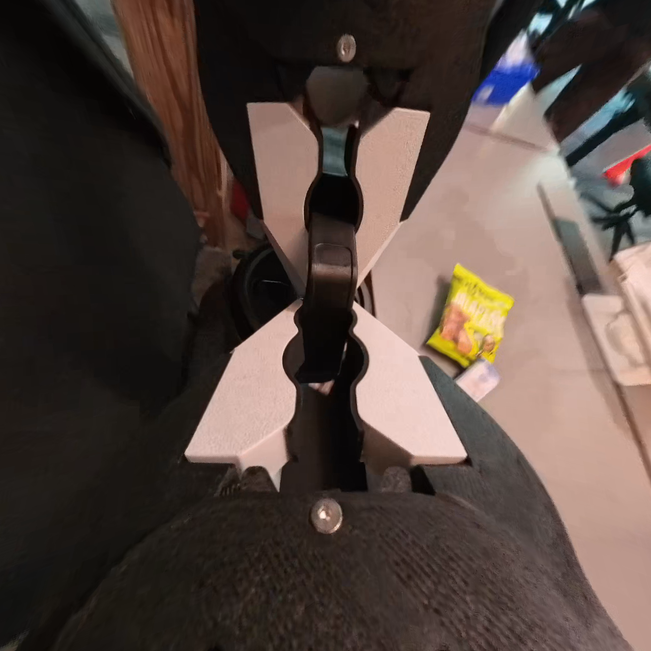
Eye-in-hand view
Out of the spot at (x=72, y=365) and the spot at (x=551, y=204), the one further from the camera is the spot at (x=551, y=204).
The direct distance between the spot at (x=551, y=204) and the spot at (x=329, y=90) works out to 98.1 cm.
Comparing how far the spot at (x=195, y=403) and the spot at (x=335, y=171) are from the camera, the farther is the spot at (x=335, y=171).
